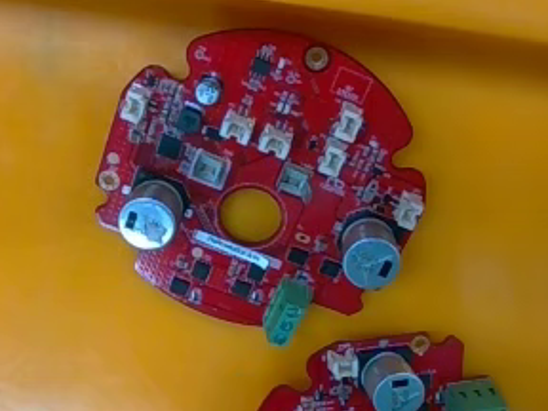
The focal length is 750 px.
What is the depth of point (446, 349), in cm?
24.1
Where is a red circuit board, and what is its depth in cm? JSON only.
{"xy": [276, 92], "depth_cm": 20.5}
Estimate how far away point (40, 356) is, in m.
0.24
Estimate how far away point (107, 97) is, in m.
0.21
